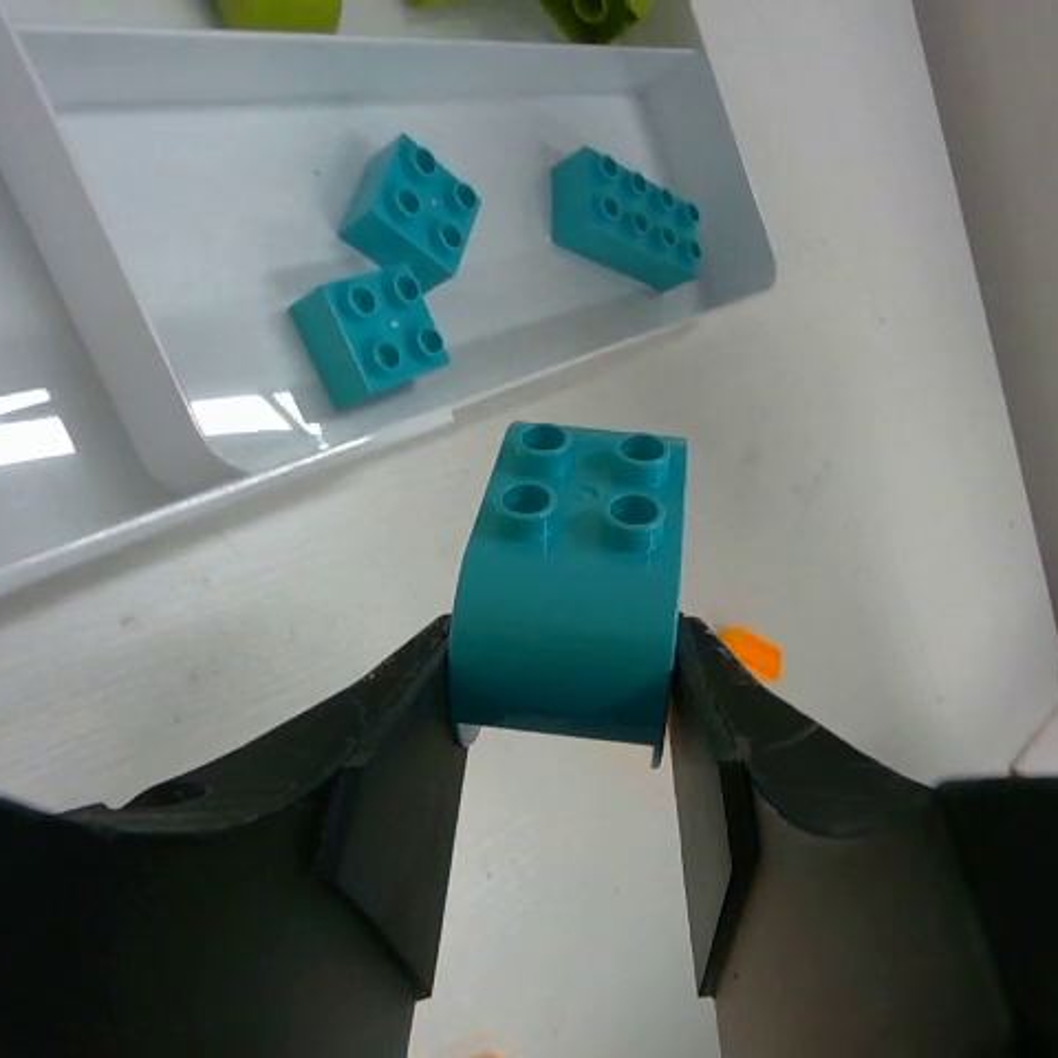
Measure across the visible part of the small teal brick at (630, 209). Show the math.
Actual size ≈ 3.6 cm
Opposite edges: (605, 266), (644, 178)
Apparent size = √((644 - 605)² + (266 - 178)²) = 96 px
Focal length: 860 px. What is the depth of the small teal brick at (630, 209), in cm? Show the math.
Distance = focal length × actual size / apparent size = 860 × 3.6 / 96 = 32.2 cm
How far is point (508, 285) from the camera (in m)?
0.303
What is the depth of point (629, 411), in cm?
34.4
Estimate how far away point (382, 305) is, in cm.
24.1
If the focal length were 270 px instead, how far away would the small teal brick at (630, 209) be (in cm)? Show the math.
Distance = focal length × actual size / apparent size = 270 × 3.6 / 96 = 10.1 cm
